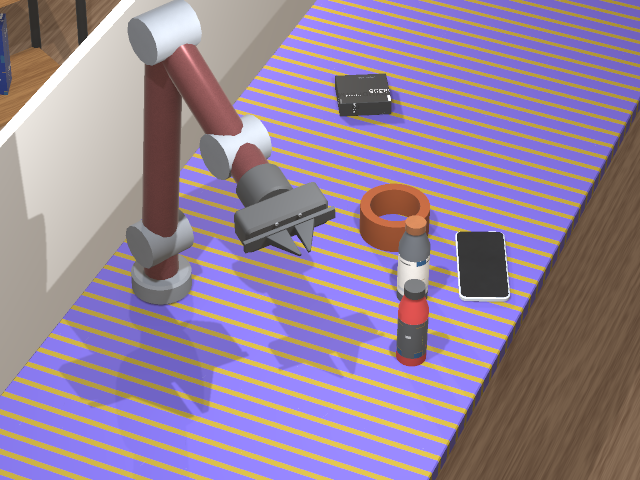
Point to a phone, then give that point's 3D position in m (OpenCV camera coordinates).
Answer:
(482, 266), at (0.242, 0.040, 3.241)

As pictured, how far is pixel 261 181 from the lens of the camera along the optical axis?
2.877 meters

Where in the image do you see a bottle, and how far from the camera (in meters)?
[412, 324], 3.032 meters

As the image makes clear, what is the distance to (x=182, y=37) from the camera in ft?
9.416

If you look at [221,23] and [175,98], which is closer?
[175,98]

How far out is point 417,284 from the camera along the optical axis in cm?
301.7

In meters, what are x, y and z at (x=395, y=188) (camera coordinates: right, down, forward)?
(0.115, -0.079, 3.318)

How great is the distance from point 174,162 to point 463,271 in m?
0.489

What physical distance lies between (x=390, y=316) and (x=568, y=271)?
1192 mm

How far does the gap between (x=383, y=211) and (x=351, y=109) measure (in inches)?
10.21

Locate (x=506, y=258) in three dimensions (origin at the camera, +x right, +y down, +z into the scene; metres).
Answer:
(0.280, 0.028, 3.258)

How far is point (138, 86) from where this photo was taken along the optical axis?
11.883ft

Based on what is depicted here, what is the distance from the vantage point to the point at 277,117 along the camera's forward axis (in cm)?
353.5

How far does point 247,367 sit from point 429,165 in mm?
546

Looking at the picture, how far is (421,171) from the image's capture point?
343.0 centimetres

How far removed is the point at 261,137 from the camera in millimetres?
2947

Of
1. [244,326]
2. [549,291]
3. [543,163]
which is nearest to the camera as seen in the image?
[244,326]

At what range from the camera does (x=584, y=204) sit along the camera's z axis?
3.395 m

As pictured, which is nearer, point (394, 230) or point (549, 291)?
point (394, 230)
